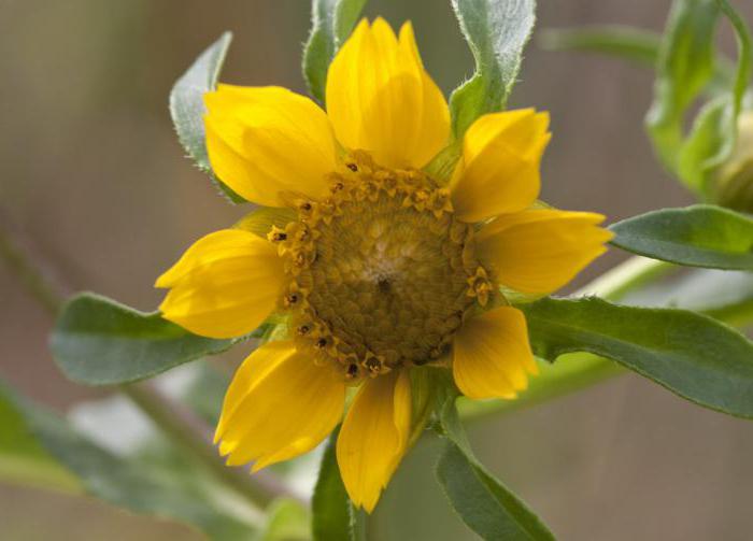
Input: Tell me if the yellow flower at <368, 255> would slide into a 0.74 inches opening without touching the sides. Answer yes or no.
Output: No.
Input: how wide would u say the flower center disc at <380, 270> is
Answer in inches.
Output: Roughly 0.6 inches.
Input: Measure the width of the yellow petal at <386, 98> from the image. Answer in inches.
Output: Roughly 0.3 inches.
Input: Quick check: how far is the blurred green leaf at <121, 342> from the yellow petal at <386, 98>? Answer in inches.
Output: Roughly 1.2 inches.
